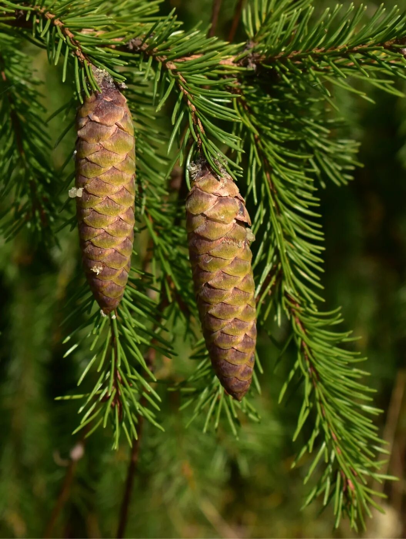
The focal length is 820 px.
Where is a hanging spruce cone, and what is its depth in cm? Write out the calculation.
Pixel: (105, 192)
Opposite edges: (105, 74), (106, 312)
Size in the image = √((106 - 105)² + (312 - 74)²) = 238 px
Physical size ≈ 9.2 cm
Depth = focal length · physical size / size in the image = 820 · 9.2 / 238 = 31.7 cm
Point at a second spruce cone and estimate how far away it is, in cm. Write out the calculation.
Pixel: (223, 275)
Opposite edges: (204, 162), (238, 400)
Size in the image = √((238 - 204)² + (400 - 162)²) = 240 px
Physical size ≈ 9.4 cm
Depth = focal length · physical size / size in the image = 820 · 9.4 / 240 = 32.1 cm
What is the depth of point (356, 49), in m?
0.35
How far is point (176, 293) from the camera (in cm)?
40.5
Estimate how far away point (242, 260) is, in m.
0.32
